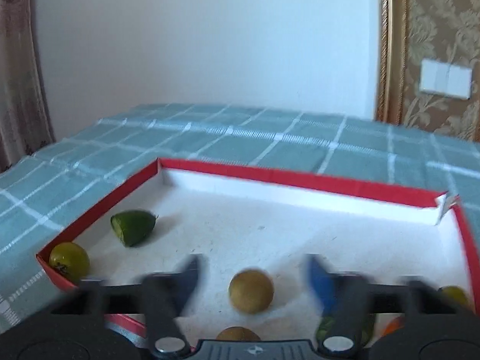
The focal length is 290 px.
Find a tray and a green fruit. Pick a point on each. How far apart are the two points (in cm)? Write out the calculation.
Tray: pixel (243, 217), depth ≈ 26.7 cm
Green fruit: pixel (132, 226), depth ≈ 22.5 cm
Offset in the image plane ≈ 9.2 cm
Depth offset = 26.7 - 22.5 = 4.2 cm
Straight-line distance = sqrt(offset in the image plane^2 + depth offset^2) = sqrt(9.2^2 + 4.2^2) = 10.1 cm
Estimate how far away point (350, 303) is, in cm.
7.3
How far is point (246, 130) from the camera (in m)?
0.492
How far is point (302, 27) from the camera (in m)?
0.709
